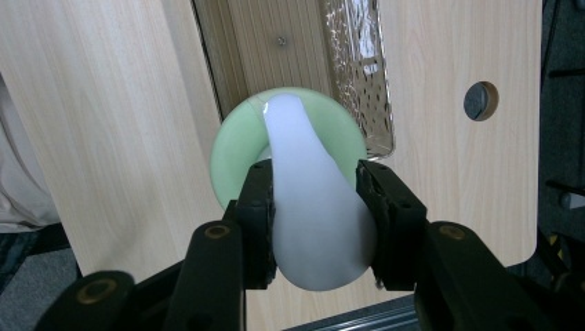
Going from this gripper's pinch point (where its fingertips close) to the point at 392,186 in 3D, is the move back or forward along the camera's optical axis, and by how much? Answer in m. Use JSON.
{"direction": "back", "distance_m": 0.025}

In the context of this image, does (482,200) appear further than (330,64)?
Yes

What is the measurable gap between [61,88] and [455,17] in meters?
0.439

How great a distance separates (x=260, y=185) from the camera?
8.7 cm

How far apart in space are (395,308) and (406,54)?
3.754ft

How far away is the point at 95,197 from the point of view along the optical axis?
32.7cm

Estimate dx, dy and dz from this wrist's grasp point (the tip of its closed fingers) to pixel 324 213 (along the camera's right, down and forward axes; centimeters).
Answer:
(0.0, 0.7, -2.8)

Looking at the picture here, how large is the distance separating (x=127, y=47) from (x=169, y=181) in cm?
14.5

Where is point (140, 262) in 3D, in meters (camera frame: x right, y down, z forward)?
(-0.179, 0.115, 0.351)

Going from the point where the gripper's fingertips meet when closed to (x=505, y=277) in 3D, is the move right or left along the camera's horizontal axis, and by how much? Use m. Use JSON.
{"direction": "right", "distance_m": 0.032}

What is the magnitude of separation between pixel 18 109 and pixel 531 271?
1.663m

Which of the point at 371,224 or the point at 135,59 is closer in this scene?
the point at 371,224

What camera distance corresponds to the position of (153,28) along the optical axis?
0.989 feet

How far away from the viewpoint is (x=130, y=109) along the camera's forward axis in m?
0.314

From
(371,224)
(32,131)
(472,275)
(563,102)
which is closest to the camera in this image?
(472,275)

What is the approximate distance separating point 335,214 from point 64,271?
119.4 cm

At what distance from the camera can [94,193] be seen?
12.84 inches

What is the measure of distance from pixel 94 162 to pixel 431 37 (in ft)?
1.325

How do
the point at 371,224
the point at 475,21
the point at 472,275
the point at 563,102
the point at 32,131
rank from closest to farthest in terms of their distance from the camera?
the point at 472,275, the point at 371,224, the point at 32,131, the point at 475,21, the point at 563,102

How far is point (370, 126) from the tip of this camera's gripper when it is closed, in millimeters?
238

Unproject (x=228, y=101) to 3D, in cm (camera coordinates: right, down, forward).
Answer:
(-6.9, -6.9, 32.4)

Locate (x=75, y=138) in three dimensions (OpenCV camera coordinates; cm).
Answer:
(-22.7, -2.8, 31.1)

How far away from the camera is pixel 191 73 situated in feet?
1.038

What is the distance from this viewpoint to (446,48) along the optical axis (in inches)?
14.02

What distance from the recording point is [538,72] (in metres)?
0.382

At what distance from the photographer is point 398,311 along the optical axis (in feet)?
3.956

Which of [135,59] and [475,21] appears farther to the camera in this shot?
[475,21]
